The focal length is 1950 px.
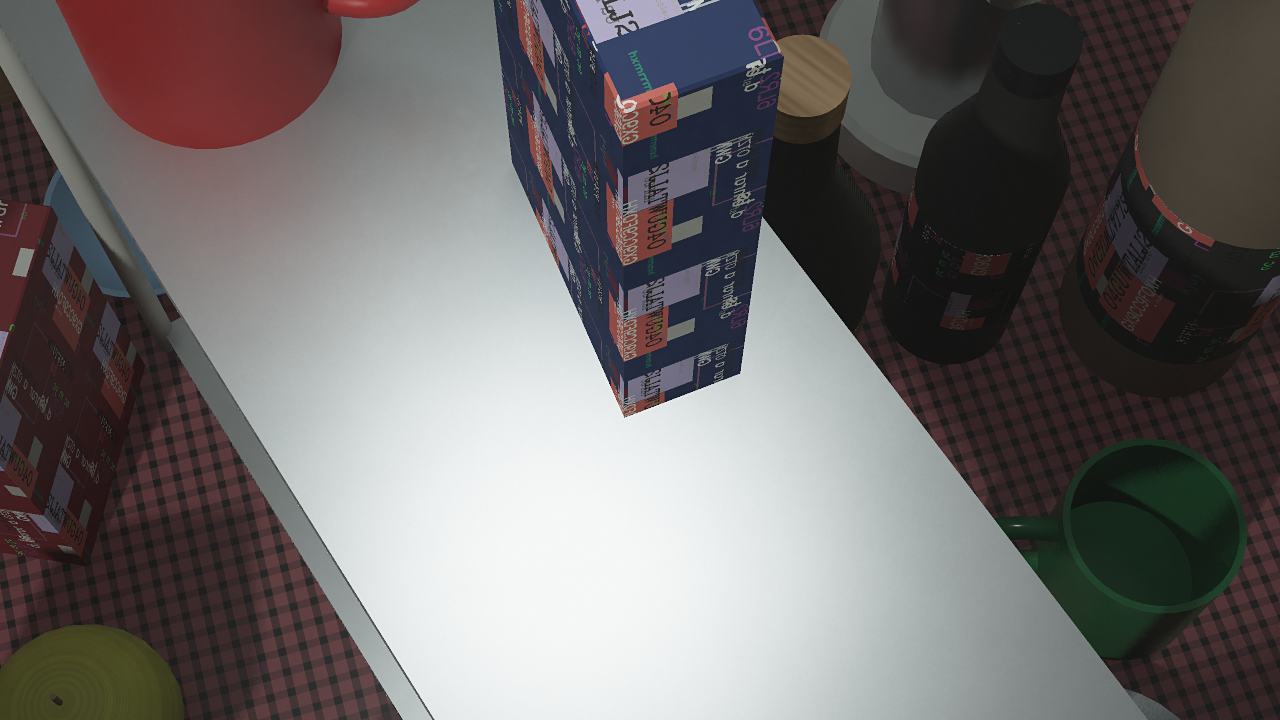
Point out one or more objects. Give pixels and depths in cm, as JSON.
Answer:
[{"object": "bottle", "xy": [985, 195], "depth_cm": 76.3}]

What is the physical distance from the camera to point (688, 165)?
42.8 centimetres

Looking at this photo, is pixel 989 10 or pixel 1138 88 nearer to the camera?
pixel 989 10

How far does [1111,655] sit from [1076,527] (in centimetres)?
6.0

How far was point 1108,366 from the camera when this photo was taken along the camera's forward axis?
2.906 feet

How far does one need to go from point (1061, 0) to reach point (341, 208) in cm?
51.8

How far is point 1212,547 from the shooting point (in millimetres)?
828

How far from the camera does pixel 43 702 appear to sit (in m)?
0.76

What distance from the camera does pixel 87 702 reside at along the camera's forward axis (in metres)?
0.76

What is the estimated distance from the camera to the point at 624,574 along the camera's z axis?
53.6 cm

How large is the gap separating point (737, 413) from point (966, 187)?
24.7cm

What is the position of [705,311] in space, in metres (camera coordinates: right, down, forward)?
(0.017, -0.013, 0.506)

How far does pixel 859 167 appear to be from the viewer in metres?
0.93

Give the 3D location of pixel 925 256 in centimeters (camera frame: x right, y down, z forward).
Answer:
(12.0, -4.4, 82.1)

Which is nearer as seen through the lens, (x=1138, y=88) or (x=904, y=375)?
(x=904, y=375)

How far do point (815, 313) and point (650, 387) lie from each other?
2.33 inches

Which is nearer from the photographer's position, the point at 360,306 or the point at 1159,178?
the point at 360,306

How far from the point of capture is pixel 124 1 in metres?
0.51
